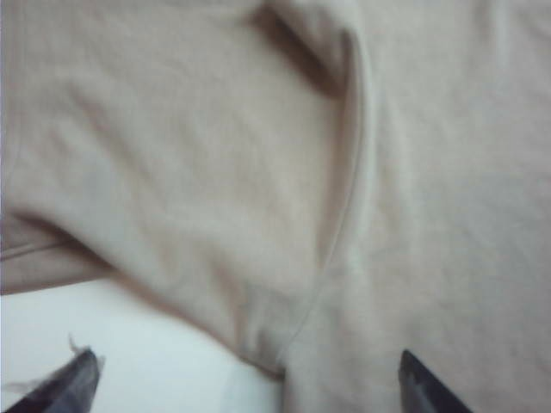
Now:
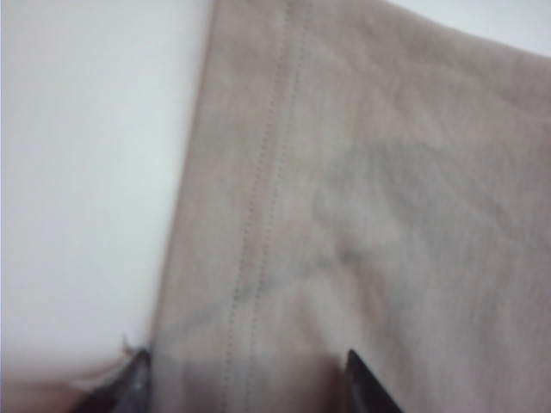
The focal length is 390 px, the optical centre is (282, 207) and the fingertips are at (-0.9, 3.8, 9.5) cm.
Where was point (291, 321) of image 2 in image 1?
[45, 138]
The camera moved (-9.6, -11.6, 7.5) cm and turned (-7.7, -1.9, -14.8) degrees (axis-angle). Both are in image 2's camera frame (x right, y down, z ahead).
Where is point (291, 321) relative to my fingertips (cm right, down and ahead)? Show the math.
Same point in image 1: (45, 138)
Lens distortion: small
Without the rotation = (45, 138) rotated by (7.7, 1.9, 14.8) degrees = (85, 26)
Shift in y = 26 − 321 = -295 px
Pixels from centre = 26 − 207 = -181 px
Depth = (focal length × move down − pixels from centre × move ahead) / shift = (390 × (-11.6) − (-181) × 7.5) / (-295) = (-4524 − (-1357.5)) / (-295) = -3166.5 / (-295) = 10.7 cm
Right of the camera = (x − centre x) × depth / focal length = (291 − 282) × 10.7 / 390 = 0.2 cm
Down from the camera = (y − centre y) × depth / focal length = (321 − 207) × 10.7 / 390 = 3.1 cm
From the fingertips = (right, down, depth) − fingertips = (0.2, 3.1, 10.7) − (-0.9, 3.8, 9.5) = (1.1, -0.7, 1.2) cm
Between the fingers? maybe
